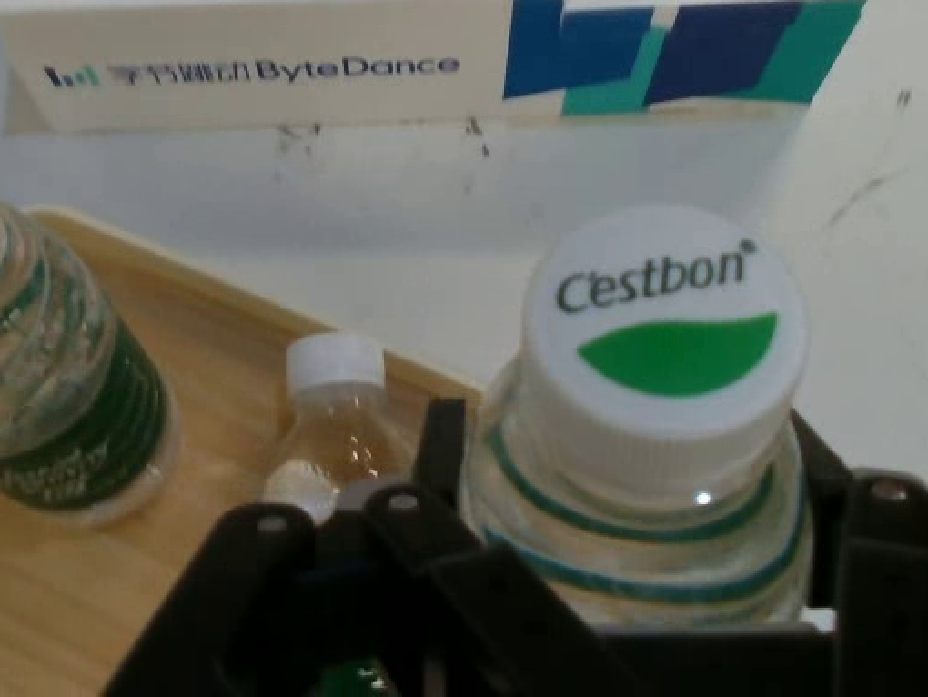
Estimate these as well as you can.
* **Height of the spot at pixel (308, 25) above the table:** 64 mm
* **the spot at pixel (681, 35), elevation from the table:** 53 mm
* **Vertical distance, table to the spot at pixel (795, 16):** 62 mm
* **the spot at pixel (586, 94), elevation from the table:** 16 mm
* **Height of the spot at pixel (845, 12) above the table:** 64 mm
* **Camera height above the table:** 382 mm
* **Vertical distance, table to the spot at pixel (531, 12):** 68 mm
